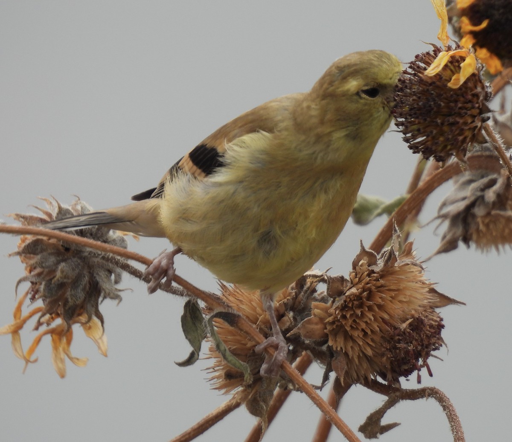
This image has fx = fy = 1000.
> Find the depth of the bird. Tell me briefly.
The depth is 10.8 in.
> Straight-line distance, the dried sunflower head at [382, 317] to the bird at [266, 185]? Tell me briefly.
roughly 1.9 in
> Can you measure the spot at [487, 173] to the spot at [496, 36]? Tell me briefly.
My estimate is 1.9 in.
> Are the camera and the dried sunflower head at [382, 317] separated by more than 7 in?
yes
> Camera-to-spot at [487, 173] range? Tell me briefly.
Roughly 11.6 in from the viewpoint.
